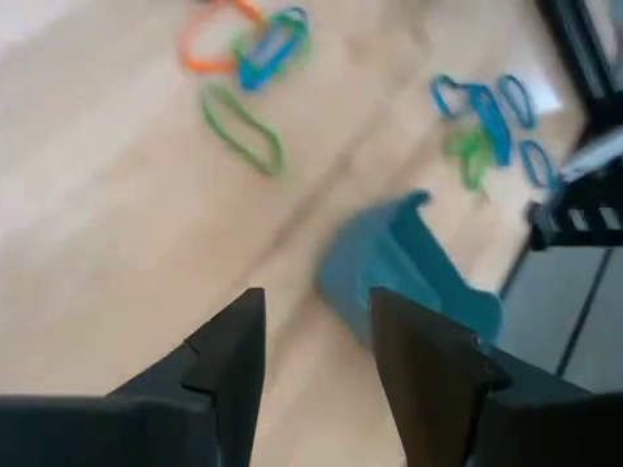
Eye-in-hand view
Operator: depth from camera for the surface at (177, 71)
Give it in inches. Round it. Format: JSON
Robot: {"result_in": 10}
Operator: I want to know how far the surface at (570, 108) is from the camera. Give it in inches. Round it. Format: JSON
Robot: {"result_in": 23}
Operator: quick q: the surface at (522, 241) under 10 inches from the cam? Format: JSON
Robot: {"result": false}
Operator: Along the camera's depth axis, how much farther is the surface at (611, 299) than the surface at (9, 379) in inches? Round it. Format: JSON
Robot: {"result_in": 93}
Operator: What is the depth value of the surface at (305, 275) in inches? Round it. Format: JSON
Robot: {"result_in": 13}
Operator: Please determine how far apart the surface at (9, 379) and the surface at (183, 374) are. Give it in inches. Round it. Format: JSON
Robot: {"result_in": 8}
